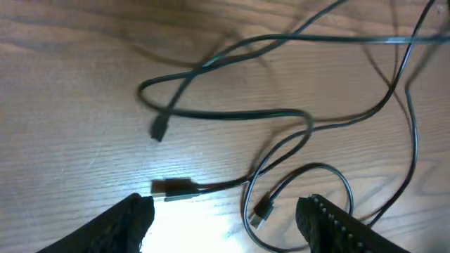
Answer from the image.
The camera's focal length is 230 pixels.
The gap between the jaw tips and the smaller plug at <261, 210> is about eighteen centimetres.
